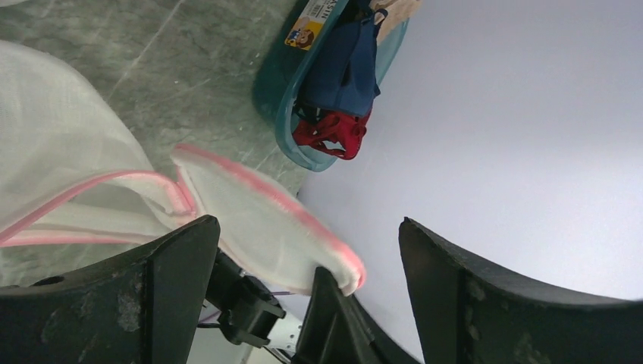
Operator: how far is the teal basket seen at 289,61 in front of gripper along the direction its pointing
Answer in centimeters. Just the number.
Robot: 32.7
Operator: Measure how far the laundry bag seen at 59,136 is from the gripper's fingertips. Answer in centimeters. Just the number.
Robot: 20.9
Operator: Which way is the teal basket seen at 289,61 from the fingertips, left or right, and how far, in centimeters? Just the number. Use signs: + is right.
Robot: -4.0
